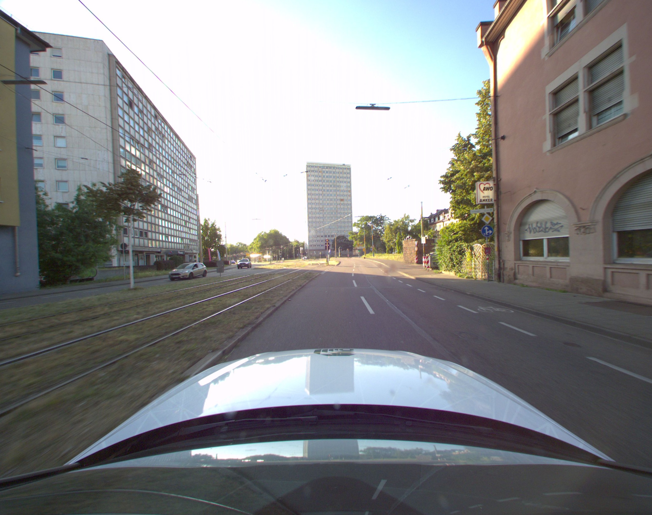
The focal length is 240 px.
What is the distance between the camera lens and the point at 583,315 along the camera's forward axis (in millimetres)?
5698

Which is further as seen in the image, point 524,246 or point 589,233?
point 524,246

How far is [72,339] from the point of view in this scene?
174 inches

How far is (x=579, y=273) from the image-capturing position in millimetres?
8213

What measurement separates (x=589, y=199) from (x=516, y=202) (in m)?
3.21

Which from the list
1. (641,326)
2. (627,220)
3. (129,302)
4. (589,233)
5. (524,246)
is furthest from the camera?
(524,246)

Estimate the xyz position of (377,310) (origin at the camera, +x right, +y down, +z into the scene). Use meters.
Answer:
(1.39, 1.56, 7.14)

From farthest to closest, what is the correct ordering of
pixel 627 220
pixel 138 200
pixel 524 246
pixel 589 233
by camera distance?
pixel 138 200 → pixel 524 246 → pixel 589 233 → pixel 627 220

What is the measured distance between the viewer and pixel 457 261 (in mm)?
16246

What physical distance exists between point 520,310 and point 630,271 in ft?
10.7

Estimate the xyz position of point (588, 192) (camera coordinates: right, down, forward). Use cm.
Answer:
(828, -201, 783)

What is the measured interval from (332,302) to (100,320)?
20.2ft

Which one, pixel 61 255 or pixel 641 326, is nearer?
pixel 641 326

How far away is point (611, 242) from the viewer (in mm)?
7488

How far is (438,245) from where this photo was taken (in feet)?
63.0

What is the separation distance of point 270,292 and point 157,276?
2215cm

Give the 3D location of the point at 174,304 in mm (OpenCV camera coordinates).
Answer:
(-5022, 1549, 7876)

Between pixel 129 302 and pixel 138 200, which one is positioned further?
pixel 138 200

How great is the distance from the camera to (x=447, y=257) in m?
17.5

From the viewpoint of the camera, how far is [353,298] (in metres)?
9.38

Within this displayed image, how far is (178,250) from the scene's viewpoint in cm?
5653

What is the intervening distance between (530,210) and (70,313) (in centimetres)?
1699

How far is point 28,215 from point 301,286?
683 inches
